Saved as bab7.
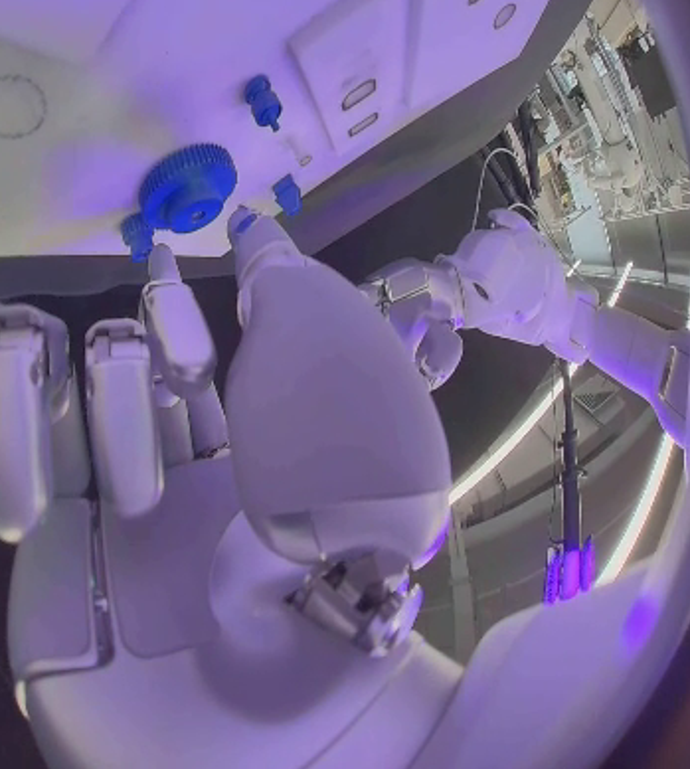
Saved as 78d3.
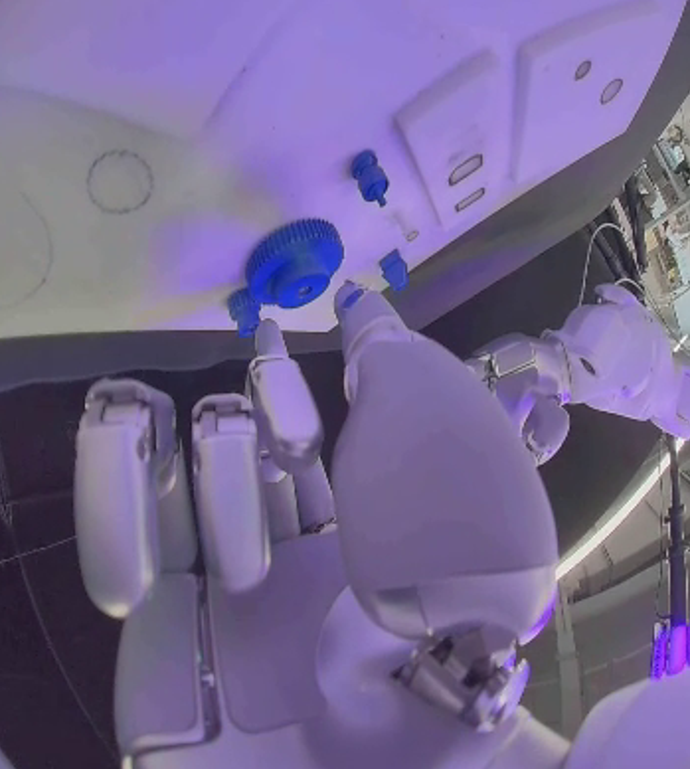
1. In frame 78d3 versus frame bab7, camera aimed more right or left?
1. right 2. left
2
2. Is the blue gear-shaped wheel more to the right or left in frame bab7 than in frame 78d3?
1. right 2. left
2
